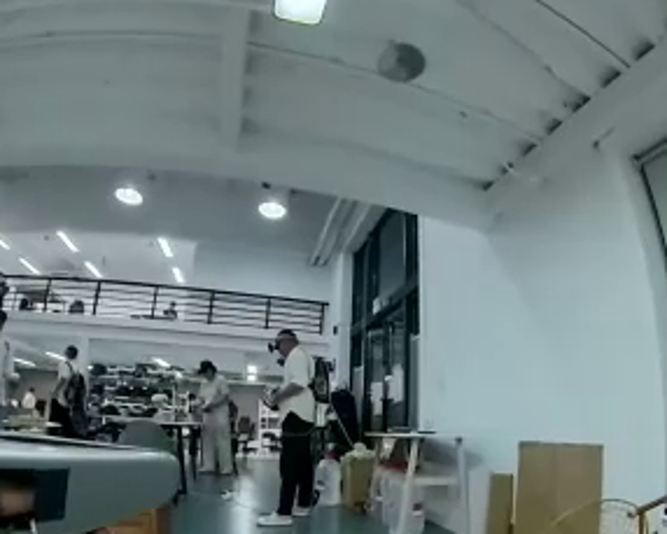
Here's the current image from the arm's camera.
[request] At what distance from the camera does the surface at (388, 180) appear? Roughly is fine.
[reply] approx. 2.5 m
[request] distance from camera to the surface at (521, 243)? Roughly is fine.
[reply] approx. 2.3 m
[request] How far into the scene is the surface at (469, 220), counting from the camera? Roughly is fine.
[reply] approx. 2.7 m
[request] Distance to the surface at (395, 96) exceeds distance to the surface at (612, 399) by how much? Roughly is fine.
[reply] approx. 0.7 m
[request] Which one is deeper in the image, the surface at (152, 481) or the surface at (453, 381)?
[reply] the surface at (453, 381)
